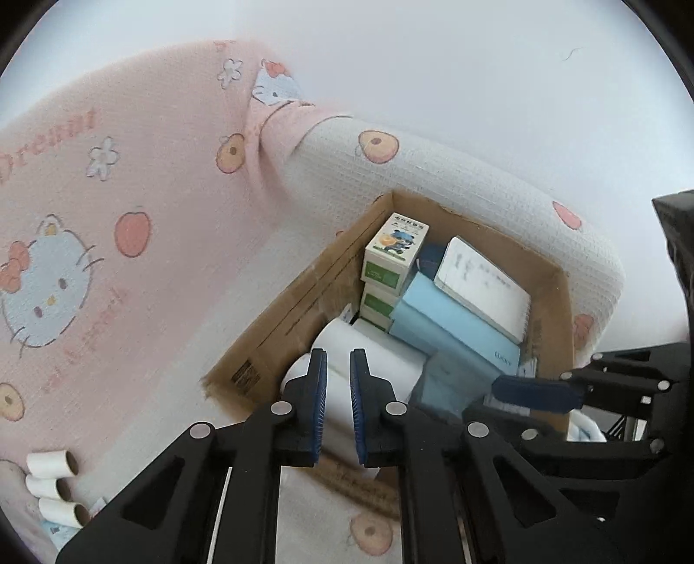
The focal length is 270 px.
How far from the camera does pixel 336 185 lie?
0.35m

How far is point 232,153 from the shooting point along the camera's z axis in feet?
1.25

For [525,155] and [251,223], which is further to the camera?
[251,223]

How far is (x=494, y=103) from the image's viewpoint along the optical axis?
0.889 feet

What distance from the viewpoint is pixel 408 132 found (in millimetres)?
335

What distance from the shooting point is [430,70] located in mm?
287

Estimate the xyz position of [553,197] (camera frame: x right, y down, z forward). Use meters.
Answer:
(0.312, -0.137, 0.289)

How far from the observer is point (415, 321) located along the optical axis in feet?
0.82

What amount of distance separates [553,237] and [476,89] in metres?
0.24

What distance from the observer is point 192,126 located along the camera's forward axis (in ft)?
1.03

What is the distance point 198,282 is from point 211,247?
0.199 ft

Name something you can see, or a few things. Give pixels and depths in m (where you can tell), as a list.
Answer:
- cardboard box (278, 330)
- pink blanket (130, 182): 0.270 m

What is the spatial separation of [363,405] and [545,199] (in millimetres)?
346

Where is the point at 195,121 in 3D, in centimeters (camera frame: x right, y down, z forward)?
(-23.4, -26.6, 31.4)

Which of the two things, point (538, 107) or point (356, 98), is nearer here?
point (538, 107)

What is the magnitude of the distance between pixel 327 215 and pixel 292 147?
11.8 centimetres

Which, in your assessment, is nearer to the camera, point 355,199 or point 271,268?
point 355,199

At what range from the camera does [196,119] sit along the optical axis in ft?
1.03
